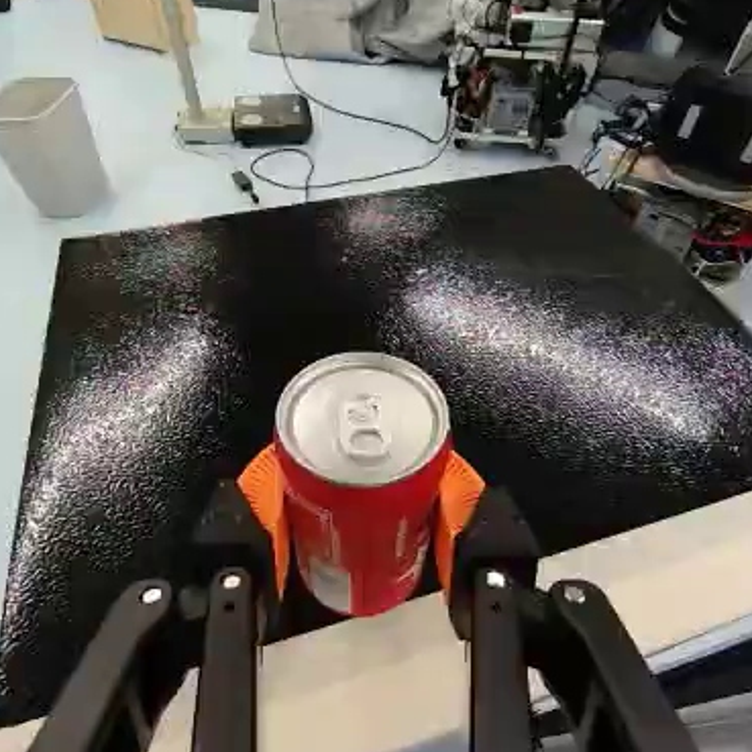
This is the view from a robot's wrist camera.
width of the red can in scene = 5.0 cm
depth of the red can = 16.8 cm
